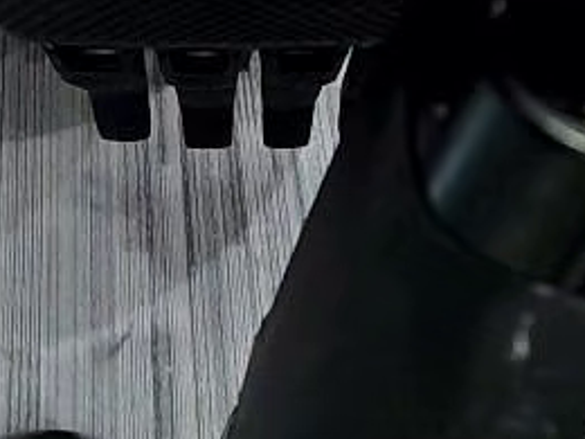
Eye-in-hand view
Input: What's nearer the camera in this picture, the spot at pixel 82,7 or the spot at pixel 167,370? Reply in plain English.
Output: Of the two, the spot at pixel 82,7 and the spot at pixel 167,370, the one nearest the camera is the spot at pixel 82,7.
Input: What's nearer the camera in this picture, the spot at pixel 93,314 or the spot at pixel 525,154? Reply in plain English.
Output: Of the two, the spot at pixel 93,314 and the spot at pixel 525,154, the one nearest the camera is the spot at pixel 525,154.
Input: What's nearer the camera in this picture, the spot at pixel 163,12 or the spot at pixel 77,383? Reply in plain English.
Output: Of the two, the spot at pixel 163,12 and the spot at pixel 77,383, the one nearest the camera is the spot at pixel 163,12.
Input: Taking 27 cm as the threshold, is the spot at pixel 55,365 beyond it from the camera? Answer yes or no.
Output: Yes
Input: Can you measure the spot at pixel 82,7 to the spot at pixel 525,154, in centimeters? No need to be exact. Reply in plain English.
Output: Taking depth into account, the spot at pixel 82,7 and the spot at pixel 525,154 are 5 cm apart.
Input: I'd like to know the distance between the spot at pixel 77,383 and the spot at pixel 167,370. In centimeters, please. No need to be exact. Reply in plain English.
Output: The 3D distance between the spot at pixel 77,383 and the spot at pixel 167,370 comes to 8 cm.
